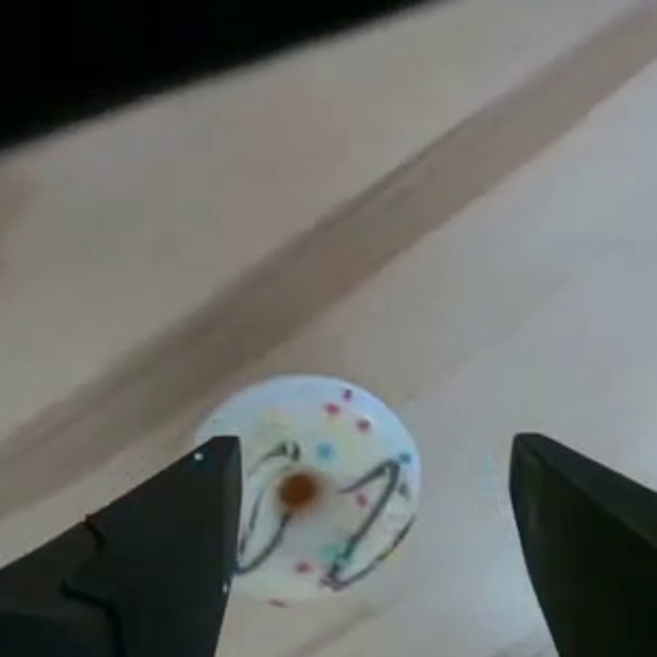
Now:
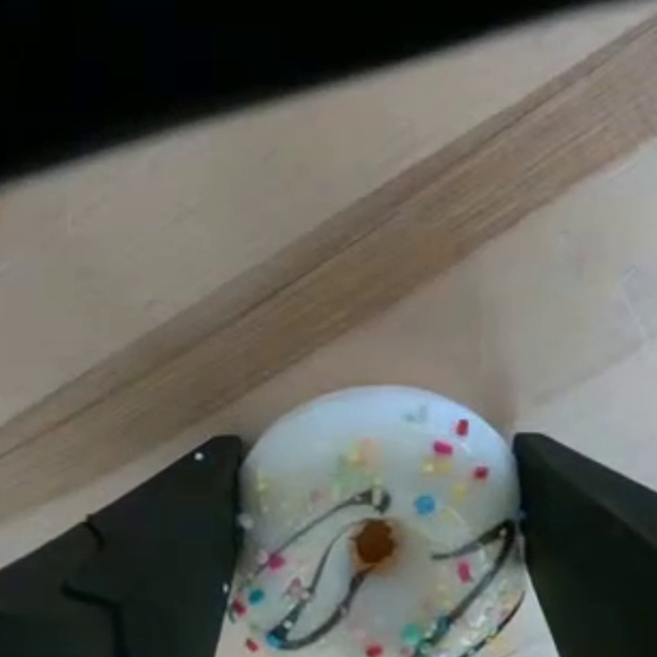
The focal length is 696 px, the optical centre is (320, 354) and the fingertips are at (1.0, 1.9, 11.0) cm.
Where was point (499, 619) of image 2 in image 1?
[394, 536]
